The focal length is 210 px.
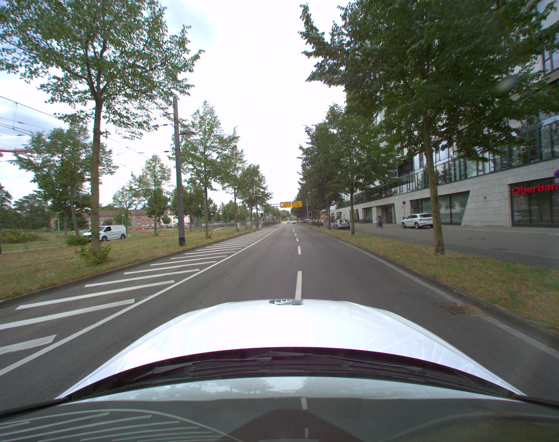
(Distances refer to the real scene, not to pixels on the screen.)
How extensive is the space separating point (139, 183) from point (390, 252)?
94.1 ft

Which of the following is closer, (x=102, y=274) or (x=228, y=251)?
(x=102, y=274)

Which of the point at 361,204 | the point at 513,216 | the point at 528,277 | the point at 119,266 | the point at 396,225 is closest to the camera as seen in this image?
the point at 528,277

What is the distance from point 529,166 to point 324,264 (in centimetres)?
1980

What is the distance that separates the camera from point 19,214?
79.5 metres

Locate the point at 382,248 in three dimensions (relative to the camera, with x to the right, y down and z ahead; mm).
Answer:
(4267, 1223, 9009)

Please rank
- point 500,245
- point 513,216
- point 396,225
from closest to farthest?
point 500,245 < point 513,216 < point 396,225

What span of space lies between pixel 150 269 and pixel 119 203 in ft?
126

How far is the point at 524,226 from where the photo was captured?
53.1 ft

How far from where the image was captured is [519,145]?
22.4 ft

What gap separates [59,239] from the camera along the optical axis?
35.7 meters

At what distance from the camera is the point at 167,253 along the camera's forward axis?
9556mm

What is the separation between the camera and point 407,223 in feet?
77.8

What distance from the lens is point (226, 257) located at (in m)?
9.07

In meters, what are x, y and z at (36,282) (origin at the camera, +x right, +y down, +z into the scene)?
(-5.92, 1.49, 5.02)

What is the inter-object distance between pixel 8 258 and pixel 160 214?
39976mm

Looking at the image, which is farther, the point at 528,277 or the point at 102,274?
the point at 102,274

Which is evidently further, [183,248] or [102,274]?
[183,248]

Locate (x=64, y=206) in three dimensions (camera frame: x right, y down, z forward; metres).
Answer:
(-29.35, -1.72, 28.05)

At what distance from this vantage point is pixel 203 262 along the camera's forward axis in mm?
7869

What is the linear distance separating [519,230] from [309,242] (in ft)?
46.6

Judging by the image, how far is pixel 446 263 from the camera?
5.85 metres

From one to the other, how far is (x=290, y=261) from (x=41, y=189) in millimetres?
36183
